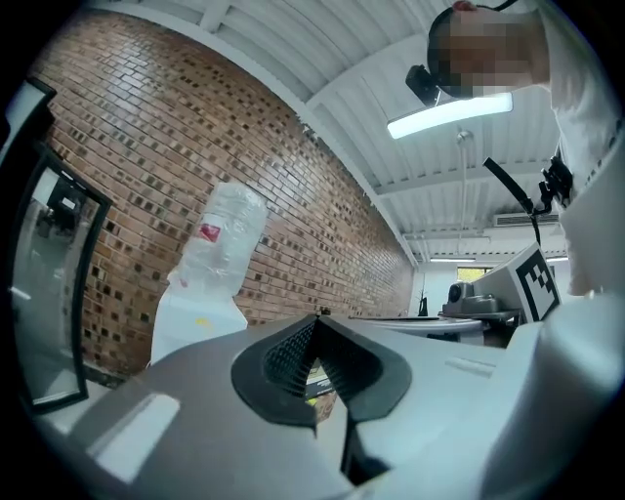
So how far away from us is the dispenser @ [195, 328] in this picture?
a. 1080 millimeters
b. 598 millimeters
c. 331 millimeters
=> c
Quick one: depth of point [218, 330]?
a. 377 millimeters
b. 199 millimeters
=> a
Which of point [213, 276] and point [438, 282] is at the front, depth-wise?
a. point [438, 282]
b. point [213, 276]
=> b
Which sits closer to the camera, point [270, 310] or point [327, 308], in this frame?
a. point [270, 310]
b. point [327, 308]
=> a
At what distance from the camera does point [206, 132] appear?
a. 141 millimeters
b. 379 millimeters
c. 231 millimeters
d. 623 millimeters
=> d
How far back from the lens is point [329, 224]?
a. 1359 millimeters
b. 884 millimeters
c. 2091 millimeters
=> a
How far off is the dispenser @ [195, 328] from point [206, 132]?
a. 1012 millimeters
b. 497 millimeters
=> a
